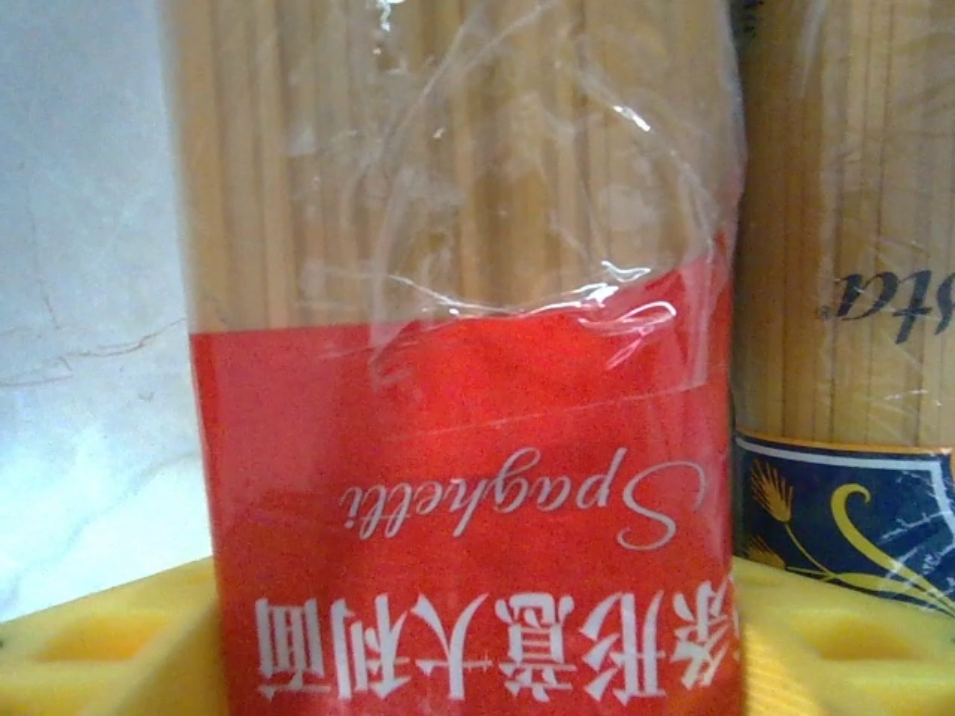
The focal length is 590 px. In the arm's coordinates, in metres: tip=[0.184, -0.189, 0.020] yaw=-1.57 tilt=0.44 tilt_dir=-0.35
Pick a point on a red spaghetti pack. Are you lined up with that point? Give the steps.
Red spaghetti pack: pixel (463, 492)
Going straight down, the gripper lands at: (473, 581)
Gap right in the picture ≈ -0.007 m
Gap up in the picture ≈ 0.024 m
Picture right, in the arm's axes = (cos(yaw), sin(yaw)) = (cos(-1.57), sin(-1.57)) = (0.001, -1.000)
Picture up, in the arm's axes = (-sin(yaw), cos(yaw)) = (1.000, 0.001)
Move = gap right * picture right + gap up * picture up = -0.007 * (0.001, -1.000) + 0.024 * (1.000, 0.001) = (0.024, 0.007) m
Goal = tip + move = (0.184, -0.189) + (0.024, 0.007) = (0.208, -0.182) m
Length of the move = sqrt(0.024^2 + 0.007^2) = 0.025 m
Lined up (within 0.02 m)? 0.025 >= 0.02, so no
